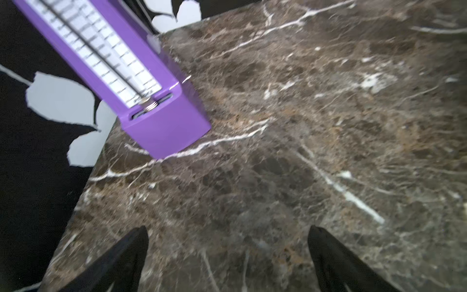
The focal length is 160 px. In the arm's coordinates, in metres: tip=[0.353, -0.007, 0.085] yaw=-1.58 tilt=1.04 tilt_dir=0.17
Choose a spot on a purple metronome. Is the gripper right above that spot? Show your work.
Purple metronome: pixel (152, 101)
Going straight down, the gripper lands at: (250, 239)
Error right in the picture ≈ -0.094 m
Error up in the picture ≈ 0.129 m
Picture right, in the arm's axes = (cos(yaw), sin(yaw)) = (cos(-1.58), sin(-1.58)) = (-0.009, -1.000)
Picture up, in the arm's axes = (-sin(yaw), cos(yaw)) = (1.000, -0.009)
Move = error right × picture right + error up × picture up = -0.094 × (-0.009, -1.000) + 0.129 × (1.000, -0.009) = (0.130, 0.093) m
New position = tip + move = (0.353, -0.007) + (0.130, 0.093) = (0.483, 0.086) m
Length of the move = √(0.130² + 0.093²) = 0.160 m
Lined up (within 0.02 m)? 0.160 ≥ 0.02, so no
